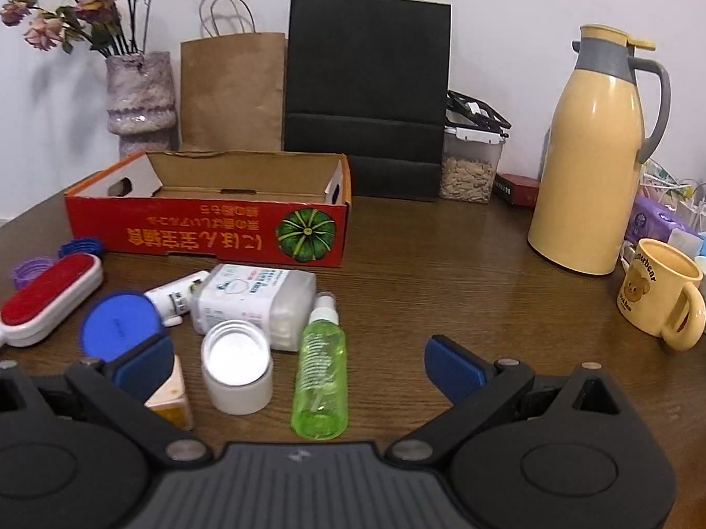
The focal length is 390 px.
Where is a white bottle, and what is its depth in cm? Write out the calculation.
Pixel: (275, 298)
Edges: (194, 290), (308, 314)
Apparent size = √((308 − 194)² + (314 − 290)²) = 116 px
Physical size ≈ 8.7 cm
Depth = focal length × physical size / apparent size = 390 × 8.7 / 116 = 29.2 cm
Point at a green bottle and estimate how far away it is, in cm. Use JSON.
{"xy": [318, 411], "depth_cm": 20.0}
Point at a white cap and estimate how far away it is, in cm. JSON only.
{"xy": [324, 310], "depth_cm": 28.5}
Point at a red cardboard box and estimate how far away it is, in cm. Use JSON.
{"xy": [243, 207], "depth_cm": 37.2}
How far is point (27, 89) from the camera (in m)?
0.718
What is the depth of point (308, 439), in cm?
20.9
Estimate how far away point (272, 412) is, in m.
0.229
